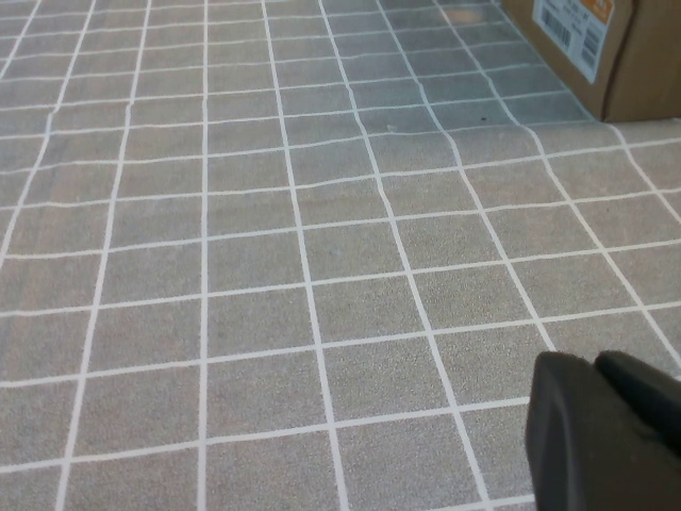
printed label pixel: (580, 26)
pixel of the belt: Not visible
